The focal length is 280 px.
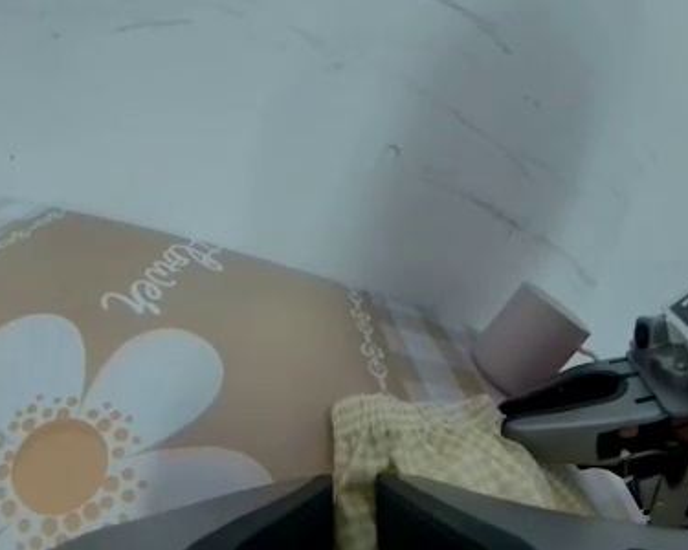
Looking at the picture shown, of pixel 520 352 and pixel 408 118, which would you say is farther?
pixel 408 118

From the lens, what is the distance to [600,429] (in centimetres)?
10.5

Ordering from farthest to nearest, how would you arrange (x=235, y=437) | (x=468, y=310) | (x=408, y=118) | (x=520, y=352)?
(x=468, y=310), (x=408, y=118), (x=520, y=352), (x=235, y=437)

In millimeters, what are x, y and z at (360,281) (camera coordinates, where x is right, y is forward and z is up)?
(17, 295, -6)

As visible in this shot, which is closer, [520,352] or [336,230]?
[520,352]

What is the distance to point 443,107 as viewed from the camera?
9.30 inches

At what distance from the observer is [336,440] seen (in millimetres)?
118

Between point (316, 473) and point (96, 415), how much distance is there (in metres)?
0.099

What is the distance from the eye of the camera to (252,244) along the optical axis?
26.7 centimetres

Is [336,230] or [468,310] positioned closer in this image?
[336,230]

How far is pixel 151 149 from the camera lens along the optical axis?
0.221 meters

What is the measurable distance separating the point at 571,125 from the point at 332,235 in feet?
0.940

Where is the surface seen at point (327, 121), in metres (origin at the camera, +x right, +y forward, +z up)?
(-0.014, 0.234, 0.132)

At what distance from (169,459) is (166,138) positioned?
0.831 feet

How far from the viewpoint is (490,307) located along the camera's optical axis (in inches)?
12.84

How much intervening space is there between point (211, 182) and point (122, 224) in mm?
98

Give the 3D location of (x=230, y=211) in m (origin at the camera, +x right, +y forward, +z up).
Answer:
(-0.104, 0.253, 0.061)

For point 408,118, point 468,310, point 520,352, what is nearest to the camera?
point 520,352

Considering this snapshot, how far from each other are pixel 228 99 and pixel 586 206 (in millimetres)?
397

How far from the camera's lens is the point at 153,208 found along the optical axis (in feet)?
0.788

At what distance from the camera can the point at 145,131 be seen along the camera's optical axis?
0.214m

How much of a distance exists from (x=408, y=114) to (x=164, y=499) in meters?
0.302

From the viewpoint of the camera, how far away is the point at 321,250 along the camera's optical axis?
0.278 metres
